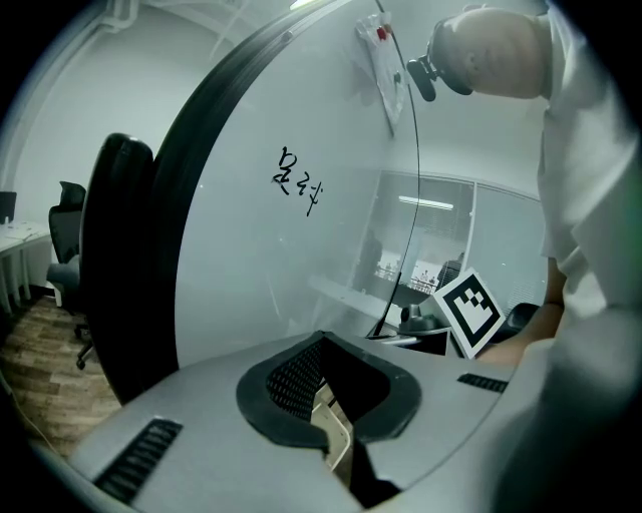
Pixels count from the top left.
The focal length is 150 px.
Report the depth value at pixel (214, 246). Roughly is fine. Write numbers in words.
Sixty-four millimetres
Report the depth value at pixel (261, 285). Roughly is fine. Write numbers in words.
Ninety-four millimetres
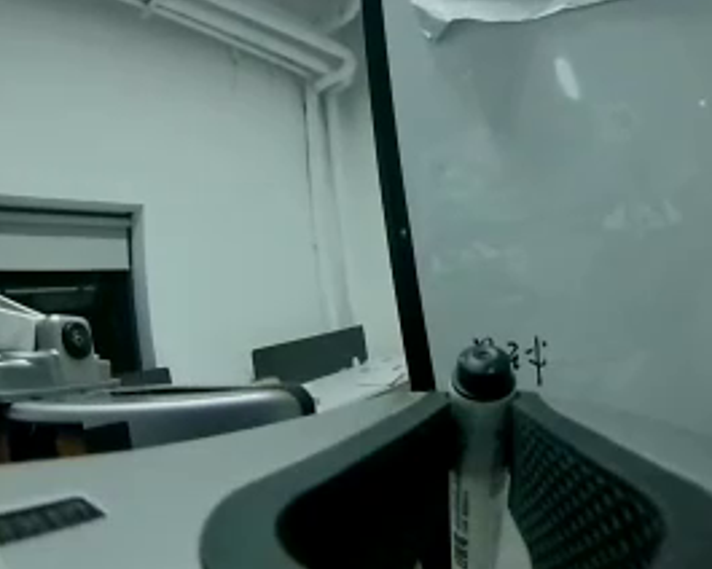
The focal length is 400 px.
Report the depth value at pixel (678, 264). Roughly is fine. Write numbers in words.
One hundred sixty-nine millimetres
Report the depth value at pixel (310, 41). Roughly is fine. Write numbers in words.
Two thousand four hundred nineteen millimetres
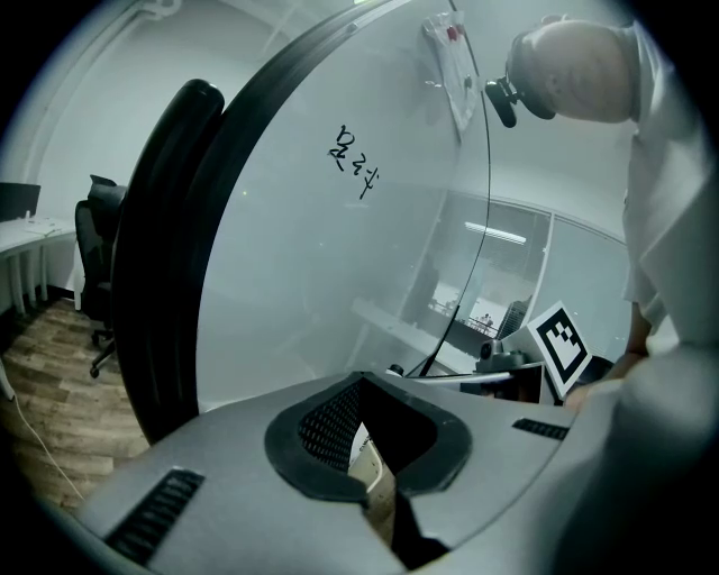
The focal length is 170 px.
Report the depth value at pixel (343, 225). Roughly is fine. Write numbers in words.
One hundred twelve millimetres
Report the depth value at pixel (383, 198). Roughly is fine. Write numbers in words.
One hundred thirty-two millimetres
